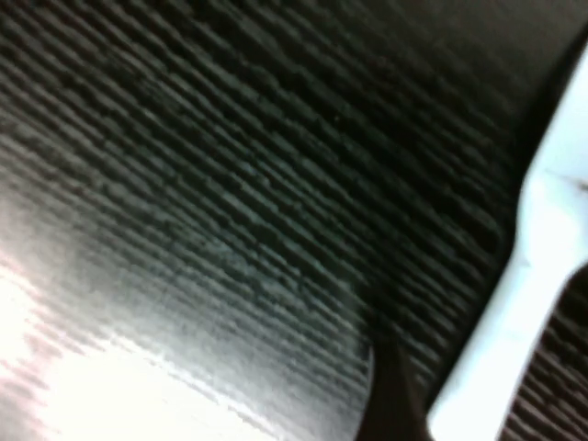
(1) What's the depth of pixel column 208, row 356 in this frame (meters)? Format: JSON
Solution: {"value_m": 0.130}
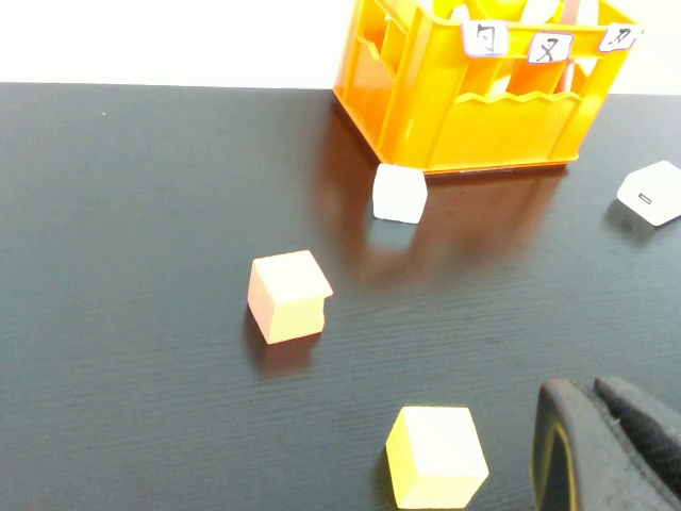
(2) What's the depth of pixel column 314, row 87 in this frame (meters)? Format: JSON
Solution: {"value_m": 0.645}
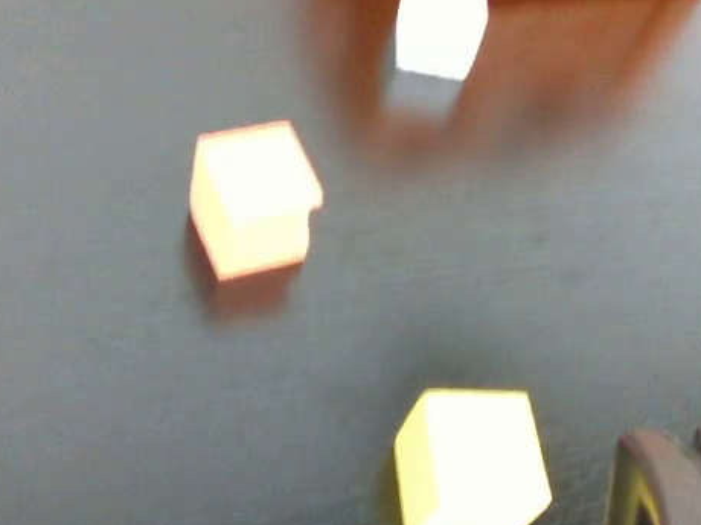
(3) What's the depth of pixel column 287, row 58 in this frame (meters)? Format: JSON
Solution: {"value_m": 0.441}
